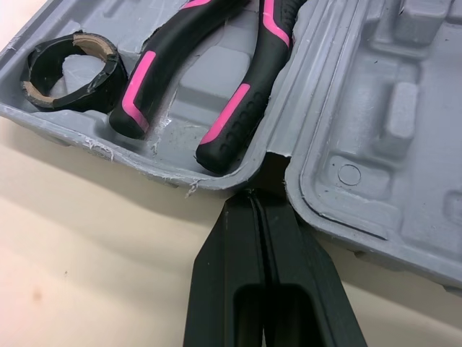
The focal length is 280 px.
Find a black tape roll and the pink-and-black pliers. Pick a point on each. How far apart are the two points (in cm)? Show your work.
Black tape roll: pixel (99, 95), depth ≈ 10.6 cm
Pink-and-black pliers: pixel (199, 17), depth ≈ 11.4 cm
Offset in the image plane ≈ 5.0 cm
Depth offset = 11.4 - 10.6 = 0.8 cm
Straight-line distance = sqrt(offset in the image plane^2 + depth offset^2) = sqrt(5.0^2 + 0.8^2) = 5.1 cm
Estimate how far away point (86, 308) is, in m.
0.09
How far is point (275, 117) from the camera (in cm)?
8.6
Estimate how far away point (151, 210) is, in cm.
10.4
